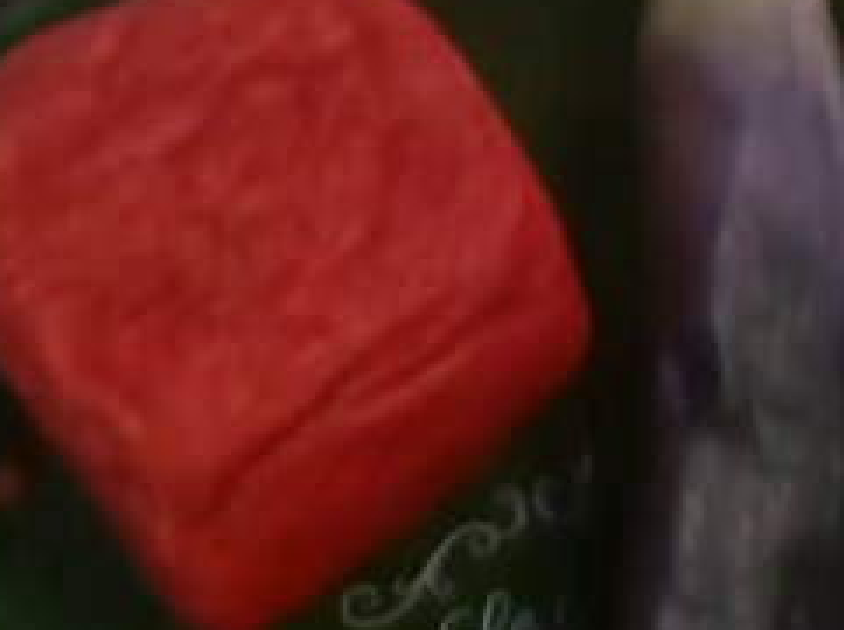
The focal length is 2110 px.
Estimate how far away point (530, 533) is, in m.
0.272
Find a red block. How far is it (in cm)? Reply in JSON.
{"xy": [232, 215], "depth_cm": 21.9}
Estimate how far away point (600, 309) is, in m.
0.269
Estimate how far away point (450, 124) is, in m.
0.225
